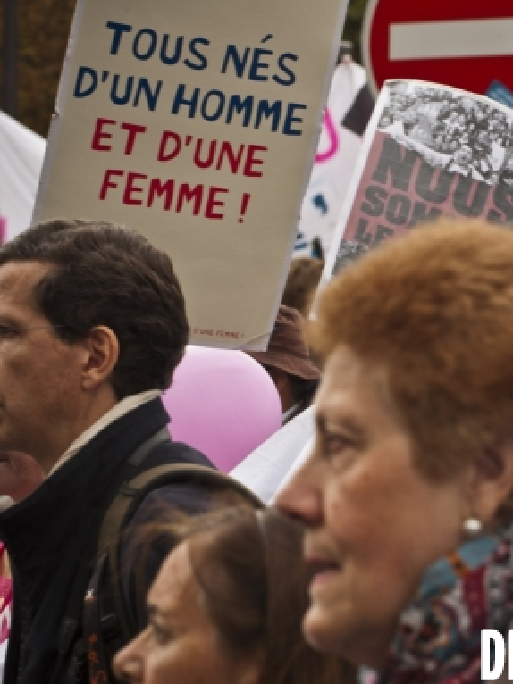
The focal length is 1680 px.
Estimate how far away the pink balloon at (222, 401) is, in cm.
422.3
